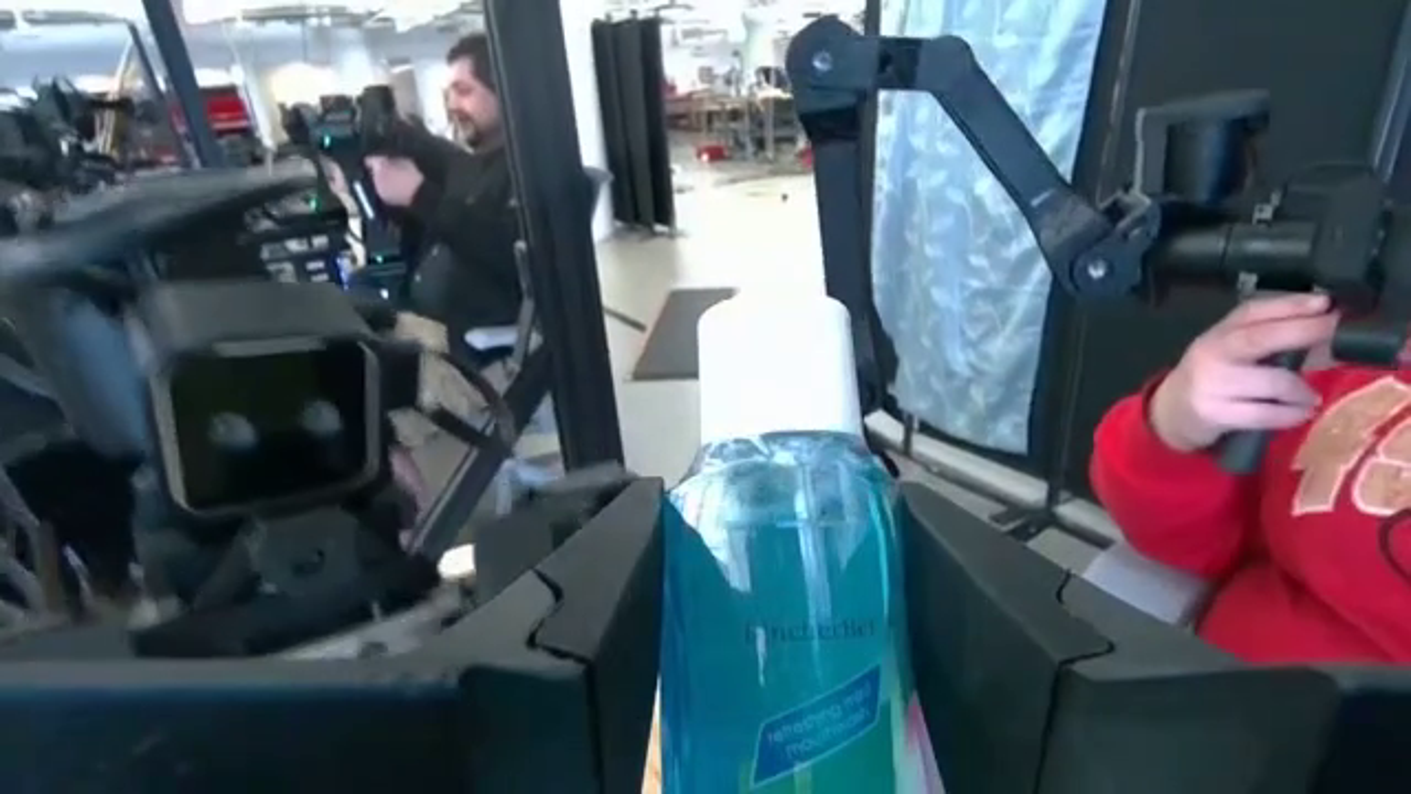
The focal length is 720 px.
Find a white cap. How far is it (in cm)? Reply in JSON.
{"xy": [772, 351], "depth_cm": 10.0}
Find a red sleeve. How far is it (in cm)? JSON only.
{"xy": [1167, 490], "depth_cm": 49.6}
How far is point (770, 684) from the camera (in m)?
0.090
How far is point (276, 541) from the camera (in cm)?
17.1
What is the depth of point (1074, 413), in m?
2.020
